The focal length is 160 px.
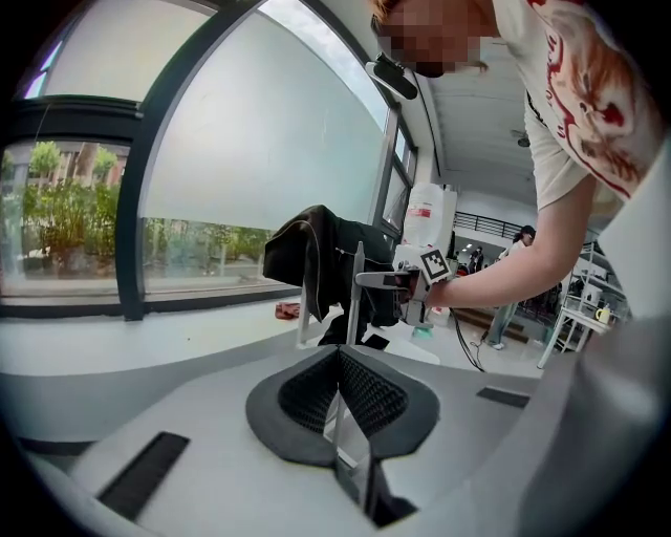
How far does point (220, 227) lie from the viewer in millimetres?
598

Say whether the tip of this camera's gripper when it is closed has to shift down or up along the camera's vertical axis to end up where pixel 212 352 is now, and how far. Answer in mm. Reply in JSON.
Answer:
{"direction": "down", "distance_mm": 213}

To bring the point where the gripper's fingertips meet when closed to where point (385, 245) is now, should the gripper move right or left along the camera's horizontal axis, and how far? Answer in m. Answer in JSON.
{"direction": "right", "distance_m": 0.181}

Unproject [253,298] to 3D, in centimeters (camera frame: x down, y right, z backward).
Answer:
(16.6, -42.6, -72.5)

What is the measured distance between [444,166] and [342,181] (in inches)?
119.21

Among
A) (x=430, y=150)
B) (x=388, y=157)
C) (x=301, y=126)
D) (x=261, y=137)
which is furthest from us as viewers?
(x=430, y=150)

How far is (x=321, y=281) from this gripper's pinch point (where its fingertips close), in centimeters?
30.9

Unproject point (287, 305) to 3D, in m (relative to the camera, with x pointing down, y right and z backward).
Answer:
(0.199, -0.247, -0.739)

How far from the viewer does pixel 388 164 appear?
1.47 metres

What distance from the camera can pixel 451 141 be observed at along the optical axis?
6.483 ft

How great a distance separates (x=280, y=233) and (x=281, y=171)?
1.726 ft

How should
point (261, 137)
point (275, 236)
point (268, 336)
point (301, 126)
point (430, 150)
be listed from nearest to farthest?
1. point (275, 236)
2. point (268, 336)
3. point (261, 137)
4. point (301, 126)
5. point (430, 150)

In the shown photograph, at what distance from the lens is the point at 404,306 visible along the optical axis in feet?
0.93

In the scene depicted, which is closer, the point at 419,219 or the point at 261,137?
the point at 261,137

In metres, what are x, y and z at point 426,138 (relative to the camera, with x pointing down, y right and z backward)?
(-1.950, 1.352, -1.860)

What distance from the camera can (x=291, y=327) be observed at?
0.62m

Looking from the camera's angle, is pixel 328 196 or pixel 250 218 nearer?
pixel 250 218

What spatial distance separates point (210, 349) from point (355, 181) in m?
1.41

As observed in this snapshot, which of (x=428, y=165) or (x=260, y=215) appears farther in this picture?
(x=428, y=165)

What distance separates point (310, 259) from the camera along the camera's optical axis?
1.240ft

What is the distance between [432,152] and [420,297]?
2963mm

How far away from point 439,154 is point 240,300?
11.730 feet

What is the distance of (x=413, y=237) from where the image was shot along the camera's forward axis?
3.609 feet

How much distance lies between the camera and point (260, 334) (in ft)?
1.73

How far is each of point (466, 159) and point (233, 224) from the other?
3.91m

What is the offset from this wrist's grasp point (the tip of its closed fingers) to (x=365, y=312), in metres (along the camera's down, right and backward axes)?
(0.094, 0.077, -0.371)

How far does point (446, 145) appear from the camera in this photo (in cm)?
213.5
